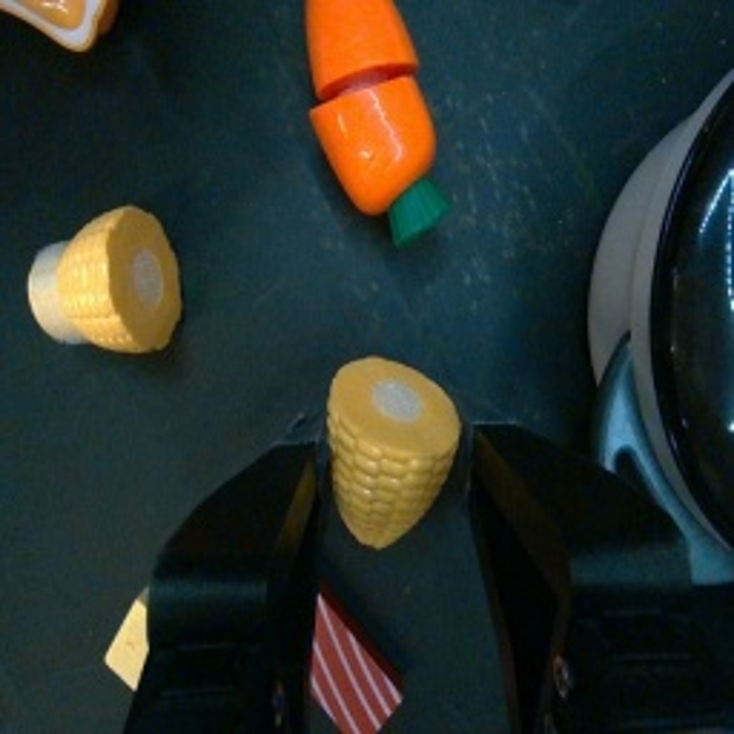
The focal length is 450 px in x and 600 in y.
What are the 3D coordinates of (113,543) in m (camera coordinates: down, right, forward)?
(0.055, -0.105, 0.183)

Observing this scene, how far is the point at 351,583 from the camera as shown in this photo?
17.6cm

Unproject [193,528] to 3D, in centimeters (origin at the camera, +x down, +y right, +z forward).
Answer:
(2.3, -3.2, 8.2)

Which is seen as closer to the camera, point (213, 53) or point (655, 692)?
point (655, 692)

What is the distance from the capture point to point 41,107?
0.180 meters

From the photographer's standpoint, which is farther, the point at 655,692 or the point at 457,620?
the point at 457,620

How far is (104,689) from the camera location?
18.6 centimetres

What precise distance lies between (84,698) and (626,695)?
0.210 m

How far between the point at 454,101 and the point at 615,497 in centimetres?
12.8

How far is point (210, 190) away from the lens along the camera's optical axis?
17.6 cm

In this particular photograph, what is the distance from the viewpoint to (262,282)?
0.176 m

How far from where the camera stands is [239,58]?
174 mm

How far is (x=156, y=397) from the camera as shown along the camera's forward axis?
180 mm

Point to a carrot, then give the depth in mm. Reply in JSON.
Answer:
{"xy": [377, 110], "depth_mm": 144}

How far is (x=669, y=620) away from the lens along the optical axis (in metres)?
0.071

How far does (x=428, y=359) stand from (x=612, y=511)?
0.322 ft

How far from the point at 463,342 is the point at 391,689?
10.1cm

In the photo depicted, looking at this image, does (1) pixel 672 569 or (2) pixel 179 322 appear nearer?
(1) pixel 672 569
